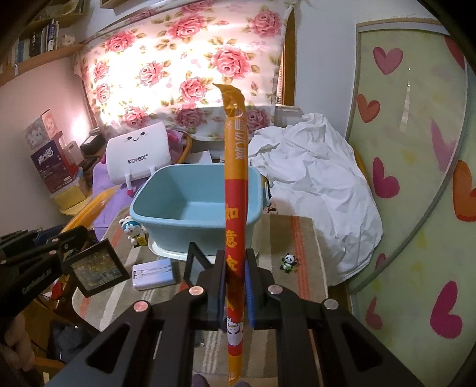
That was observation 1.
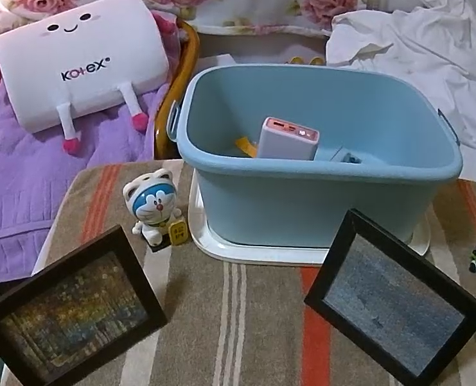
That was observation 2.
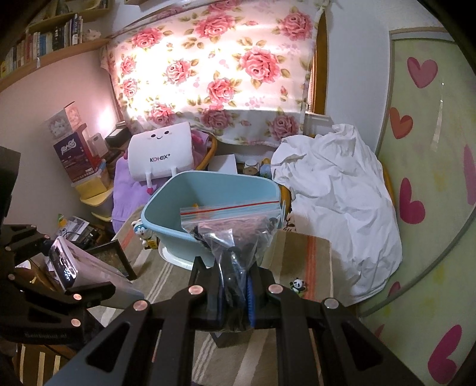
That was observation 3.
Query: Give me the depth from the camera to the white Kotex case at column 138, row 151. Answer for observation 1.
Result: 82.0cm.
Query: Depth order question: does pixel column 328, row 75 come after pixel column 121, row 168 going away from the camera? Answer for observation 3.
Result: No.
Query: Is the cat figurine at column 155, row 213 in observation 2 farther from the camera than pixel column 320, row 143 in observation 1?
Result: No.
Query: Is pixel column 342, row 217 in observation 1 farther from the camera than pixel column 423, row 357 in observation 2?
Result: Yes.
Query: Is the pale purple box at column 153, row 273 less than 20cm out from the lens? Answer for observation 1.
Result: No.
